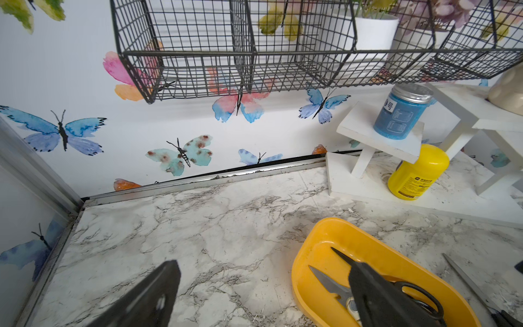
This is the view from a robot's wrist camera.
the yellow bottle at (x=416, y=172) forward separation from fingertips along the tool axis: 28.6 centimetres.
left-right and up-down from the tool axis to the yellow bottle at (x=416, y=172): 33.0 centimetres to the right and 10.2 centimetres down.
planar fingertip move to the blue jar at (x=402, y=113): 25.2 centimetres to the right and 1.8 centimetres up.
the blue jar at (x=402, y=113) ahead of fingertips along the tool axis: 27.6 centimetres.
